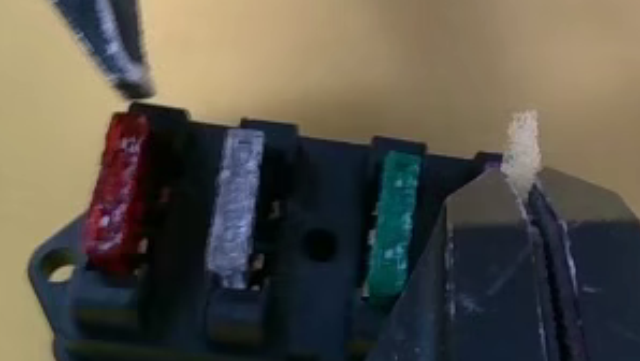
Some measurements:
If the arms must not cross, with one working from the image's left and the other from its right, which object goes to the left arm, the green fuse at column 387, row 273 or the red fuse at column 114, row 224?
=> the red fuse
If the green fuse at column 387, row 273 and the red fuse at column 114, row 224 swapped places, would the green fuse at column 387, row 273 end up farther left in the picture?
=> yes
